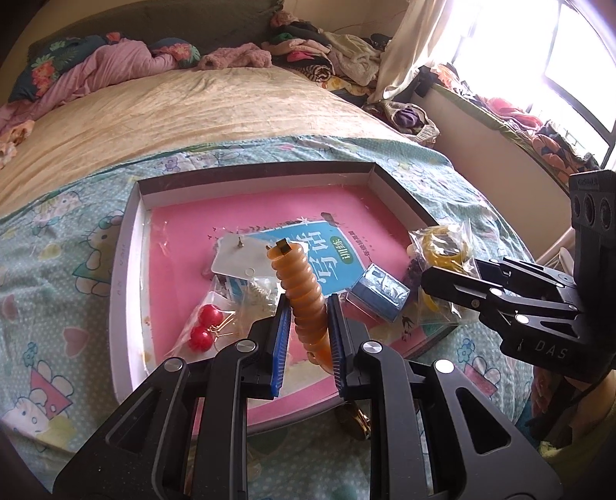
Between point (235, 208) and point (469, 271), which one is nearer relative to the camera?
point (469, 271)

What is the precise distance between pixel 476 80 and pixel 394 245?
86.48 inches

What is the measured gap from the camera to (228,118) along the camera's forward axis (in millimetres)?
429

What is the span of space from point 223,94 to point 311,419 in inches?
29.52

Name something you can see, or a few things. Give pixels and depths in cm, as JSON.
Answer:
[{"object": "glossy ribbed plastic hair clip", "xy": [302, 292], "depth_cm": 10.8}, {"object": "tray", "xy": [131, 269], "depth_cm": 14.9}]

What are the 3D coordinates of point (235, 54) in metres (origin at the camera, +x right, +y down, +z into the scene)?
(-0.411, -1.087, 0.974)

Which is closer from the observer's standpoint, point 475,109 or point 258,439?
point 258,439

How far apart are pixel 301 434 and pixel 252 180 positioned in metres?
0.243

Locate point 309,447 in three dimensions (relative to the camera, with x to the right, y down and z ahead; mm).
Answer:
(1, 131, 113)

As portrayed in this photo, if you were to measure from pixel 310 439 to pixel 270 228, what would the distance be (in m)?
0.187

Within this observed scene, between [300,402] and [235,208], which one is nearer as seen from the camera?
[300,402]

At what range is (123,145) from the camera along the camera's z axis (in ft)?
0.961

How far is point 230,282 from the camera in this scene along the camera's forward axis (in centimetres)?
17.7

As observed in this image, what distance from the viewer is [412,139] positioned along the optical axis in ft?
4.121

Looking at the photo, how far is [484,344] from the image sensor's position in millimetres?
186

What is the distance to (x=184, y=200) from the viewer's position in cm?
22.7

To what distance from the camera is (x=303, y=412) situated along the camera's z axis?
0.099 metres

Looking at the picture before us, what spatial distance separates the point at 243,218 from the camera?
23.2 cm
